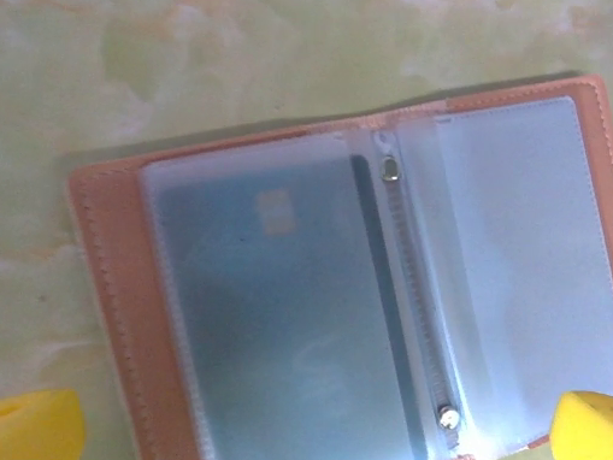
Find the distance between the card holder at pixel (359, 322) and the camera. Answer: Approximately 5.0 inches.
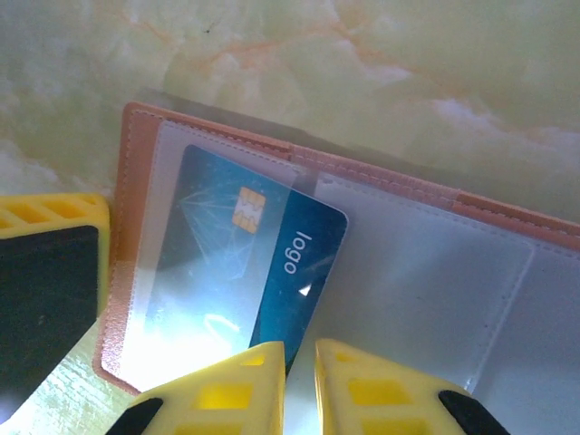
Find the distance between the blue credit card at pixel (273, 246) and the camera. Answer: Approximately 4.1 inches.
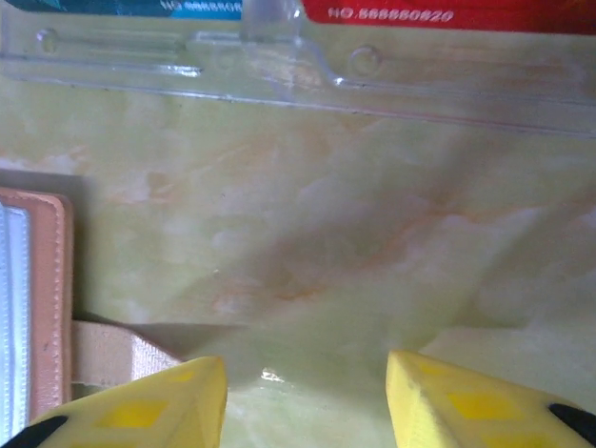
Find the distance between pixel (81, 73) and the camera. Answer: Approximately 4.5 inches.
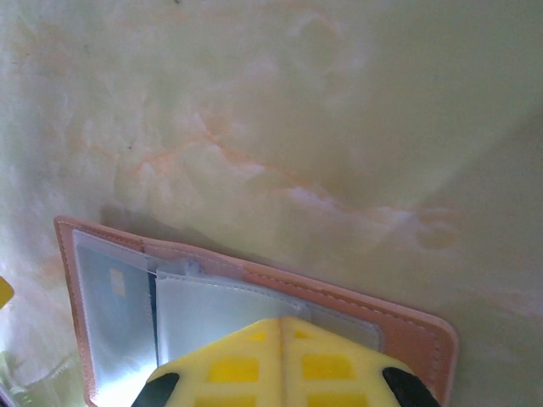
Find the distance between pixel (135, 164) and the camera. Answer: Approximately 4.9 inches.
